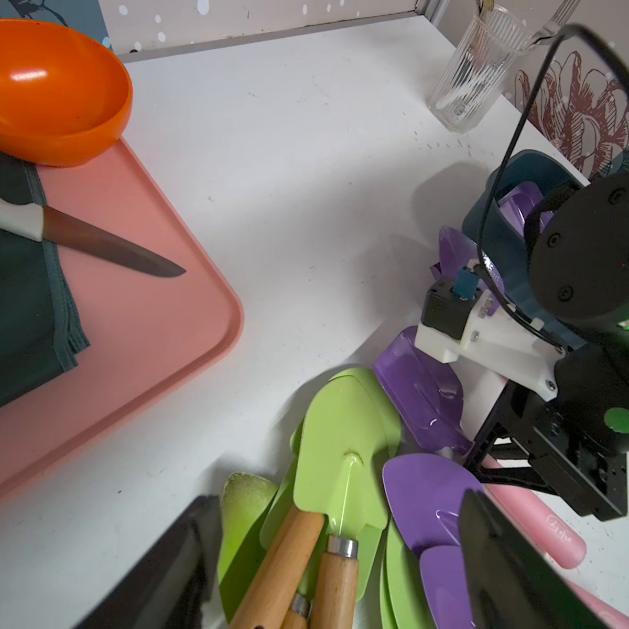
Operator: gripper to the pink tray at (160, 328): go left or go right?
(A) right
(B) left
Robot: (B)
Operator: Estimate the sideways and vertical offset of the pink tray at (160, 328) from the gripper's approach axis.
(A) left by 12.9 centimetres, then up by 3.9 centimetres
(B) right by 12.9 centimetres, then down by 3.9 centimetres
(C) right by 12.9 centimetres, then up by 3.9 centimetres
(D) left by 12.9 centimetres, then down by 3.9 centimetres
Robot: (D)
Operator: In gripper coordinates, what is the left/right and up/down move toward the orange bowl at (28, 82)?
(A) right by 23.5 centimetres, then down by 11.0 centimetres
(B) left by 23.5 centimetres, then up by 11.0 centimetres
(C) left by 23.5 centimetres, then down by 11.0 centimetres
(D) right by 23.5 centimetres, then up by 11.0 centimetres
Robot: (B)
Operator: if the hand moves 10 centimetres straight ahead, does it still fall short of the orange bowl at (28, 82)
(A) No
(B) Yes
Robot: (B)
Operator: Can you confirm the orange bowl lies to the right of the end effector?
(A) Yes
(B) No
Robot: (B)
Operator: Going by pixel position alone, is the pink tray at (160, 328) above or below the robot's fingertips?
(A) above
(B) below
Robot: (A)
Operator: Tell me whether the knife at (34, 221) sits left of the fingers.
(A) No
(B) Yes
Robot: (B)
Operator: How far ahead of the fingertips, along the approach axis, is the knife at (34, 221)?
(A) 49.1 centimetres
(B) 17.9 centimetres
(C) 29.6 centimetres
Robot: (B)
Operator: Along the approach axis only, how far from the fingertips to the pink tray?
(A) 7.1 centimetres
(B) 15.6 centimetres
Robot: (B)
